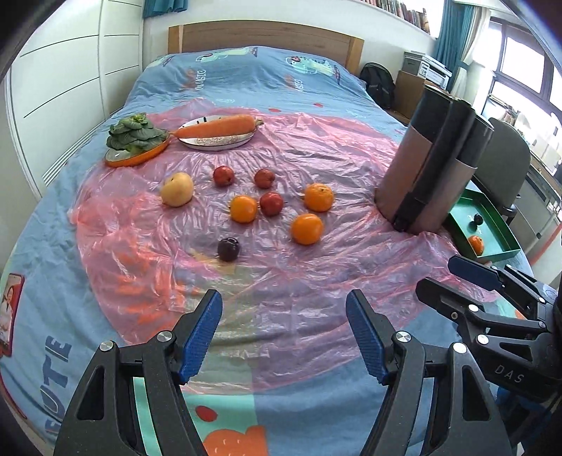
the dark plum aperture needed - 2.6 centimeters
more distant: the dark plum or the carrot - the carrot
the pink plastic sheet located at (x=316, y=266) depth (from camera) - 25.0 centimeters
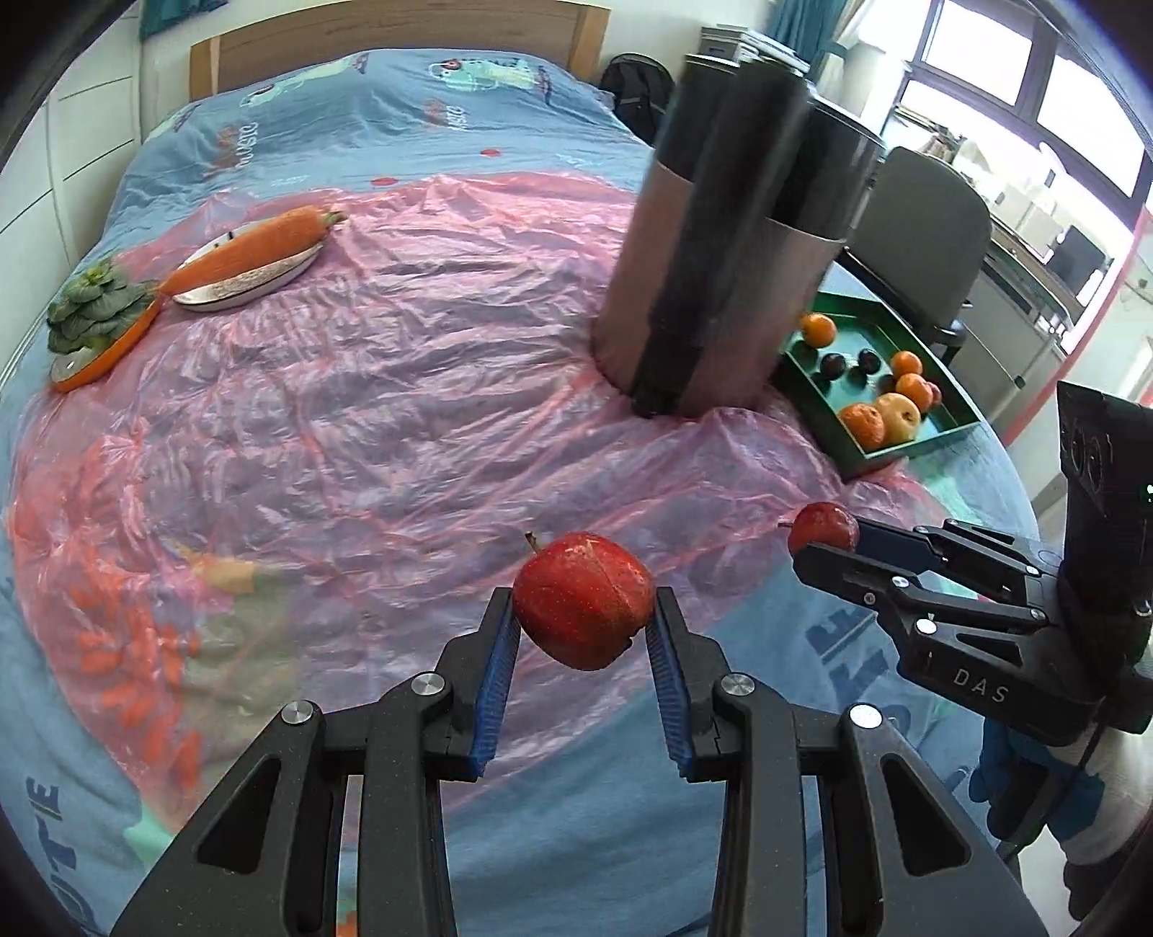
the large red apple aperture needed - 3.5 centimeters
more distant: the large red apple or the carrot - the carrot
the shallow patterned plate depth (from camera) - 29.2 centimeters
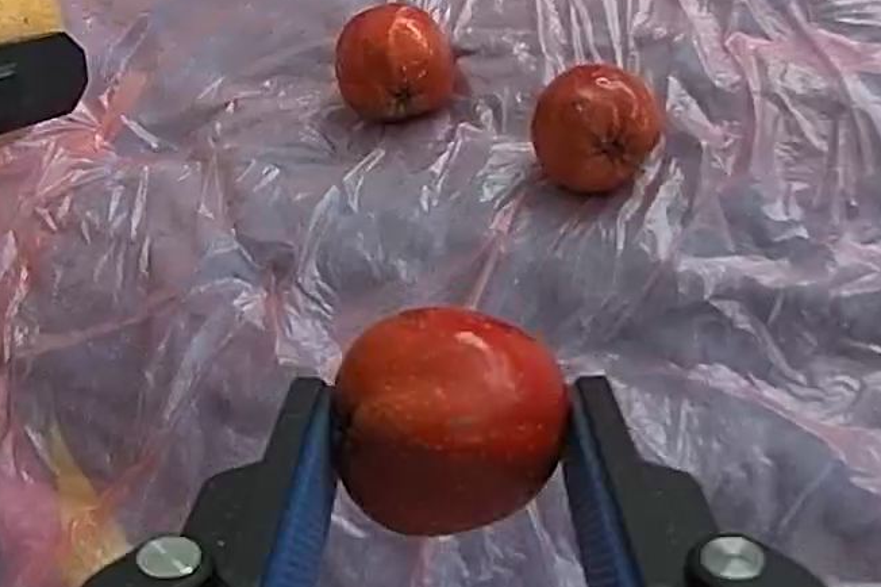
the red fruit aperture needed - 3.1 centimeters
the red fruit depth (from camera) - 10.4 centimeters
